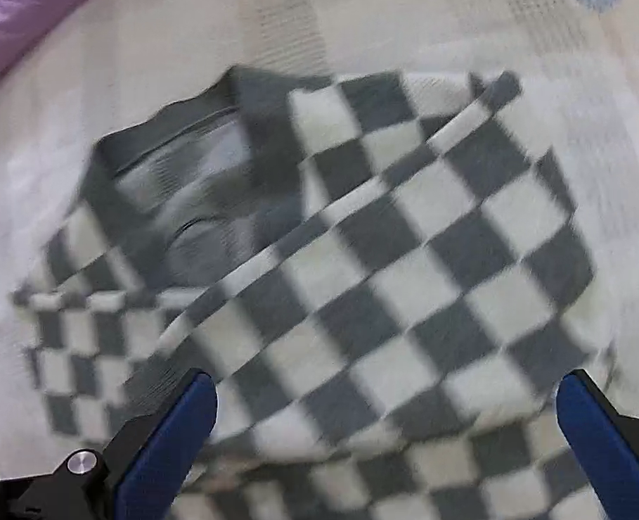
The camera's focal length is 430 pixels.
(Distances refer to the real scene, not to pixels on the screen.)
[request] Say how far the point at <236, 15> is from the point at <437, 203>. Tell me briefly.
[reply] 29.1 cm
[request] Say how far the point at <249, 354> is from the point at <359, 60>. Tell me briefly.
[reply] 28.2 cm
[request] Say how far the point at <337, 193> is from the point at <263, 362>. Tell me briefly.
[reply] 15.8 cm
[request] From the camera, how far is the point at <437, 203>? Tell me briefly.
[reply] About 33.7 cm from the camera.
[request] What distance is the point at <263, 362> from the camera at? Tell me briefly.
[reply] Looks like 37.5 cm.
